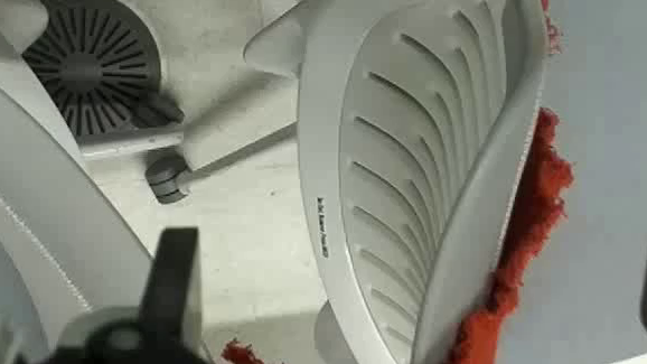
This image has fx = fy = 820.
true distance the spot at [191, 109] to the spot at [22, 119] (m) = 0.93
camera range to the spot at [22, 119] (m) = 0.31
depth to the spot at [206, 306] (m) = 1.33
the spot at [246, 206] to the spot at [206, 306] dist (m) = 0.18
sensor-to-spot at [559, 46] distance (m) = 0.73
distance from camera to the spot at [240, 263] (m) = 1.32
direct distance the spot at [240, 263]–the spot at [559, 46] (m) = 0.72
